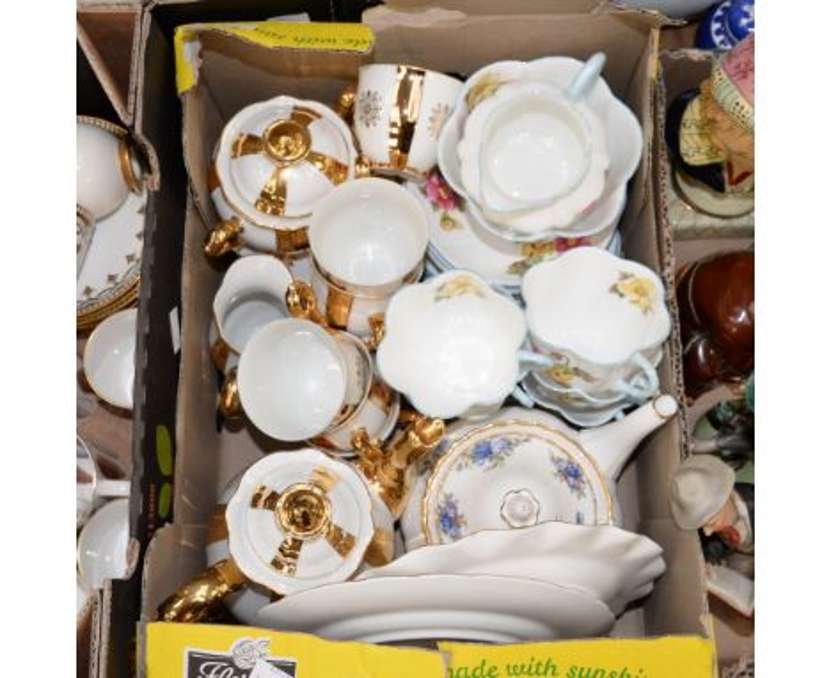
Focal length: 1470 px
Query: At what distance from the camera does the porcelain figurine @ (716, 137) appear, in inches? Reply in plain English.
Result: The porcelain figurine @ (716, 137) appears at a camera distance of 38.7 inches.
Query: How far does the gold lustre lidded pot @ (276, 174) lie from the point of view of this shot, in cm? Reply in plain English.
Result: The estimated depth of the gold lustre lidded pot @ (276, 174) from the camera is 101.2 centimetres.
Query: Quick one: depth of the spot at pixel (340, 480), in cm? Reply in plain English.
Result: The spot at pixel (340, 480) has a depth from the camera of 93.7 centimetres.
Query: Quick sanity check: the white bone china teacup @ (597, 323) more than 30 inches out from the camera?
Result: yes
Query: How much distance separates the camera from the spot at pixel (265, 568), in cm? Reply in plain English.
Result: The spot at pixel (265, 568) lies at roughly 91.2 centimetres from the camera.
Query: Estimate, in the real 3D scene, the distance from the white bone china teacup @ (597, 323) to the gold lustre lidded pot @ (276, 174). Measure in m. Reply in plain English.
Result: The segment joining the white bone china teacup @ (597, 323) and the gold lustre lidded pot @ (276, 174) has a length of 0.244 metres.
